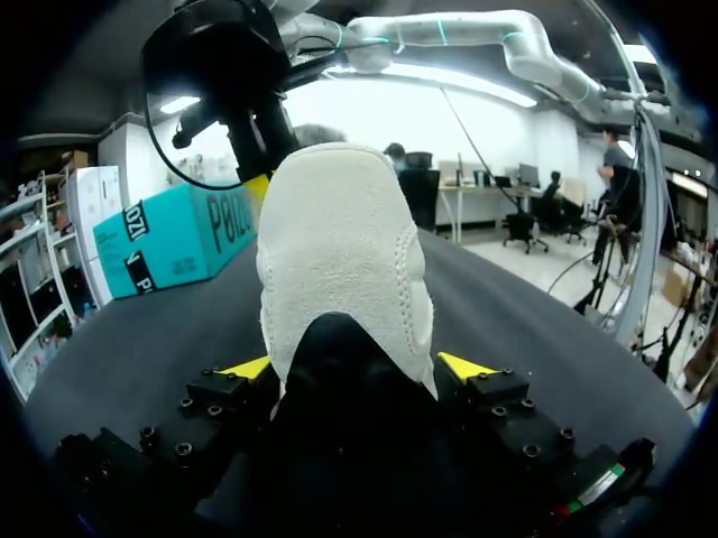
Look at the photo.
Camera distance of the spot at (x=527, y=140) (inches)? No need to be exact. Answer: approximately 123 in
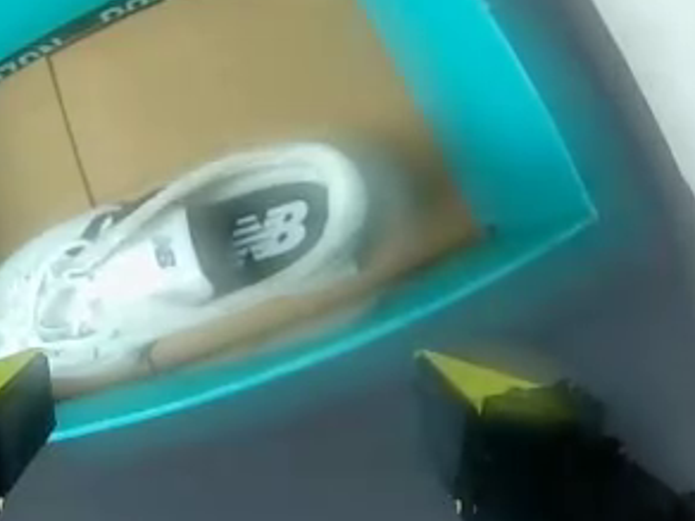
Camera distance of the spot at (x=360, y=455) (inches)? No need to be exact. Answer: approximately 14 in
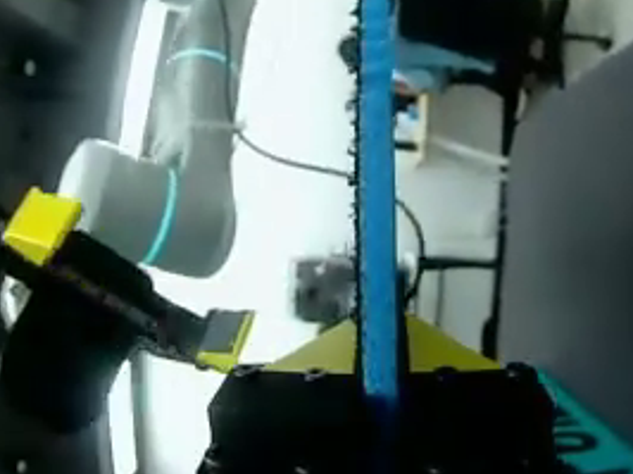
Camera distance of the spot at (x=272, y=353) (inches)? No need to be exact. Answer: approximately 128 in
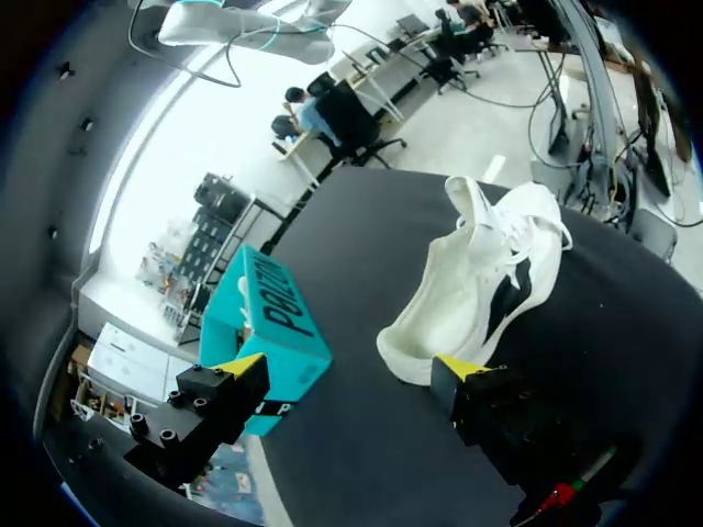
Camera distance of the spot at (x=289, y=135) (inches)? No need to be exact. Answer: approximately 96 in
